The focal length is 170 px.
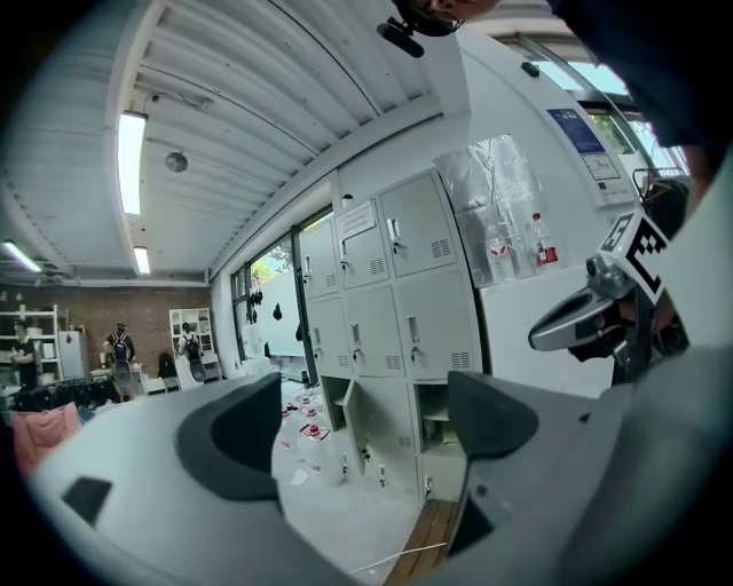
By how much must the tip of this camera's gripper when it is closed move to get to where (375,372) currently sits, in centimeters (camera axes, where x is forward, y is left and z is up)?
(67.9, -1.9, -34.5)

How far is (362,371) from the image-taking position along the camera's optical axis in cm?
82.6

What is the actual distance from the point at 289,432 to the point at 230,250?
10.382 ft

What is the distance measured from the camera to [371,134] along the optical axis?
1194 millimetres

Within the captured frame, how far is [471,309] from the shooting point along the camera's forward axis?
1.913 ft

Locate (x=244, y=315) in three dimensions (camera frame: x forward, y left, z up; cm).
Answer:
(318.4, 266.5, -52.2)

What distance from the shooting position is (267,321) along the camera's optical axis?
272.1cm

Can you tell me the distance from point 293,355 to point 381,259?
89.44 inches

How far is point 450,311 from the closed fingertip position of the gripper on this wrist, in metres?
0.596

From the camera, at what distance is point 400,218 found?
72.7 centimetres

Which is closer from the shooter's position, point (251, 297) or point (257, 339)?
point (257, 339)

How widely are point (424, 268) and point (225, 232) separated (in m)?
3.330

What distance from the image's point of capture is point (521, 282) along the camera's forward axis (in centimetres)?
45.6

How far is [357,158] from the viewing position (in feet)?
4.617

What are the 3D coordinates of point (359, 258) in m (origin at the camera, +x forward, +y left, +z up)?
(0.838, 0.051, 0.163)

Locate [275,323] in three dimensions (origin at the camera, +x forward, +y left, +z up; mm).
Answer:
(2583, 1536, -531)

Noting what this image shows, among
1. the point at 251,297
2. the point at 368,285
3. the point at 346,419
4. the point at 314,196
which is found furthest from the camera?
the point at 251,297

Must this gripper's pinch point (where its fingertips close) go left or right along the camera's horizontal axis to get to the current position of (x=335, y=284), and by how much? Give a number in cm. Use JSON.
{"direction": "left", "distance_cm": 19.4}

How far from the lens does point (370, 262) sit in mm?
805

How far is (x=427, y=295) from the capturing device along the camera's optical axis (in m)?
0.667

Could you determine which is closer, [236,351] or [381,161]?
[381,161]

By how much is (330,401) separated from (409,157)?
1889 mm

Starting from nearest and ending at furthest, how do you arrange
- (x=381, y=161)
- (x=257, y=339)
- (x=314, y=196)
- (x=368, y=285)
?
(x=368, y=285) < (x=381, y=161) < (x=314, y=196) < (x=257, y=339)

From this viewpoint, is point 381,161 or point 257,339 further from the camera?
point 257,339

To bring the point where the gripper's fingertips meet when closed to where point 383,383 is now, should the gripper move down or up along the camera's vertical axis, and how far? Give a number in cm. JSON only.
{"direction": "down", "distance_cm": 39.6}

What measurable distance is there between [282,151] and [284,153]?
3.8cm

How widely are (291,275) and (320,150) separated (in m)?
1.645
